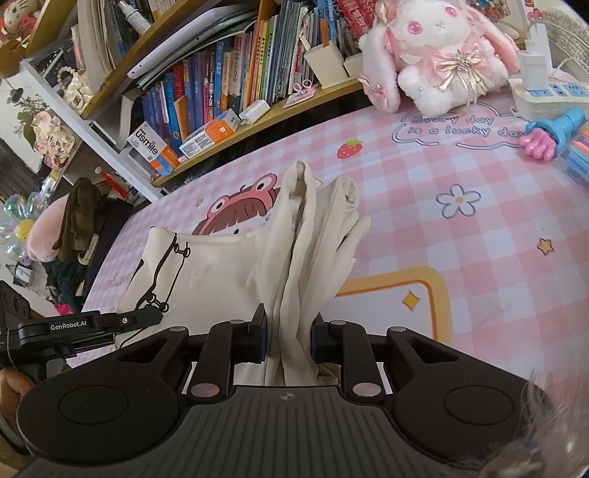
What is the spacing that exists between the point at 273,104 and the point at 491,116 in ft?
1.329

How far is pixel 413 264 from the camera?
0.679 ft

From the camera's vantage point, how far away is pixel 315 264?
12.8 cm

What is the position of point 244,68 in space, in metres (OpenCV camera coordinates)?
(-0.082, -0.355, 0.468)

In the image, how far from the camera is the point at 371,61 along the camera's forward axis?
294 millimetres

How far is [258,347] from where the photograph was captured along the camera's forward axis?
9.2 centimetres

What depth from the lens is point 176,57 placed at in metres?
0.399

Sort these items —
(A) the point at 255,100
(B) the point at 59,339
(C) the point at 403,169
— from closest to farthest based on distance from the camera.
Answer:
(B) the point at 59,339 → (C) the point at 403,169 → (A) the point at 255,100

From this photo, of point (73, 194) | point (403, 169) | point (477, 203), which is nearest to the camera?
point (477, 203)

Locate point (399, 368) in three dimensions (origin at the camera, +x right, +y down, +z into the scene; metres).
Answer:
(0.033, 0.036, 0.069)

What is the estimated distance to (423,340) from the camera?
0.250ft

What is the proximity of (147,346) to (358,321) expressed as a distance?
16.9cm

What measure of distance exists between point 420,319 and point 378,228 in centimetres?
9.9

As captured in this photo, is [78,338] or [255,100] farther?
[255,100]

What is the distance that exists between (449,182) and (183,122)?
0.568 m

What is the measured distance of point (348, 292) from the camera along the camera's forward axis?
0.746 feet

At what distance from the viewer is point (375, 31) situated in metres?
0.264

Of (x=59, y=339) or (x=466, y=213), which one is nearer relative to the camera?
(x=59, y=339)

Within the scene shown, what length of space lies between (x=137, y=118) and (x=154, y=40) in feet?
0.818

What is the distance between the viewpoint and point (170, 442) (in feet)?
0.125

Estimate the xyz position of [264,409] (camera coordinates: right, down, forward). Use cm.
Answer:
(-0.4, 3.5, 5.1)

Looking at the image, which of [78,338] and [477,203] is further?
[477,203]

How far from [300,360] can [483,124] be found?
322 mm
